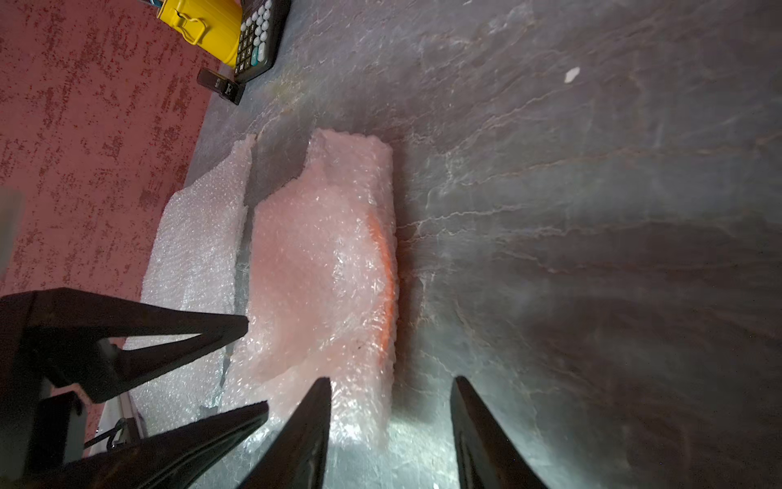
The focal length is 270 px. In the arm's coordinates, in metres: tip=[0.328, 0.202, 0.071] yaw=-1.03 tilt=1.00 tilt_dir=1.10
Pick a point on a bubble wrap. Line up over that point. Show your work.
Bubble wrap: pixel (321, 306)
Going straight down, the gripper lands at: (461, 380)
Gap right in the image ≈ -0.078 m
Gap up in the image ≈ 0.035 m
Image right, in the arm's axes = (cos(yaw), sin(yaw)) = (cos(-1.03), sin(-1.03)) = (0.515, -0.857)
Image up, in the arm's axes = (-sin(yaw), cos(yaw)) = (0.857, 0.515)
Move = gap right × image right + gap up × image up = -0.078 × (0.515, -0.857) + 0.035 × (0.857, 0.515) = (-0.010, 0.085) m
Goal = tip + move = (0.328, 0.202) + (-0.010, 0.085) = (0.318, 0.287) m
Length of the move = √((-0.010)² + 0.085²) = 0.086 m
Lined up before moving (within 0.02 m)? 0.086 ≥ 0.02, so no
